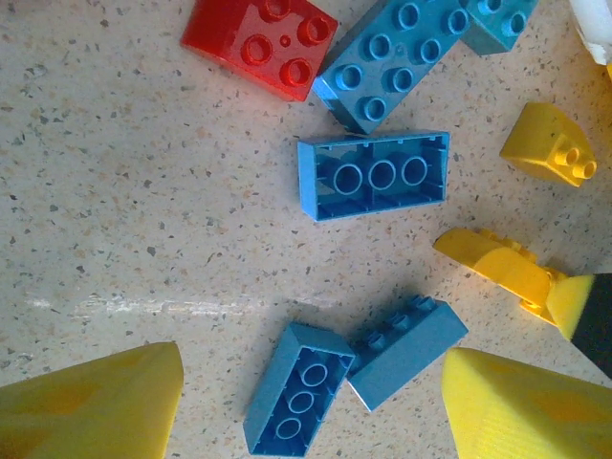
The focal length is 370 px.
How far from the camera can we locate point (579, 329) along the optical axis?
0.586ft

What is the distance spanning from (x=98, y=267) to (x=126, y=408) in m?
0.10

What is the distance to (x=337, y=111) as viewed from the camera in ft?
0.51

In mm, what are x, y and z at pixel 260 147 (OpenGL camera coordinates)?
(-19, 35, -159)

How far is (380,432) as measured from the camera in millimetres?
241

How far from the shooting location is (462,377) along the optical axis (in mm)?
82

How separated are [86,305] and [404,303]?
0.16 metres

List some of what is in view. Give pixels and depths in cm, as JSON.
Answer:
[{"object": "red brick", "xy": [260, 43], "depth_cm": 12.9}, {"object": "upside-down blue brick", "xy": [297, 390], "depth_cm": 17.7}]

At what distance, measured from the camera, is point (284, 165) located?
16.5 cm

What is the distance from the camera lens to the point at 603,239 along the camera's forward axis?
257 mm

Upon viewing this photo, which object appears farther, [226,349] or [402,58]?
[226,349]

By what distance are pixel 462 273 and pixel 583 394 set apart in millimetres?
160

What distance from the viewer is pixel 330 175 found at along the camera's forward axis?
0.15 meters

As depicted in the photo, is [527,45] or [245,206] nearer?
[245,206]

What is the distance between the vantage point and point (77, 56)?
5.05 inches

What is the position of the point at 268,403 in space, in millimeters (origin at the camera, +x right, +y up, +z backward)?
(-18, -84, -178)

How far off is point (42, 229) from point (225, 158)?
75mm

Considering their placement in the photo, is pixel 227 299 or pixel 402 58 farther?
pixel 227 299
